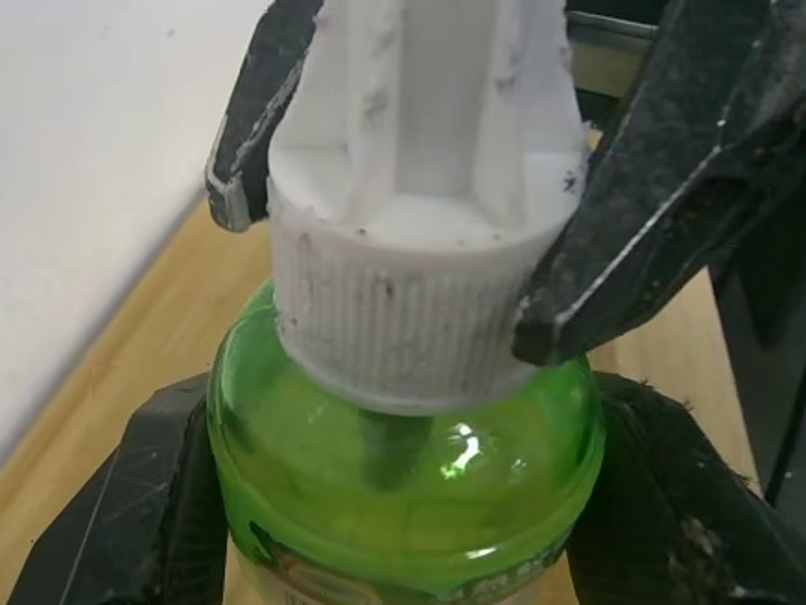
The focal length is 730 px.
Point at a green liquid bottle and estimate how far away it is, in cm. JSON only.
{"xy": [395, 533], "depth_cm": 6.4}
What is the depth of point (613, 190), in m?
0.061
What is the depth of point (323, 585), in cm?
6.9
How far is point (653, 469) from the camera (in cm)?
6.6
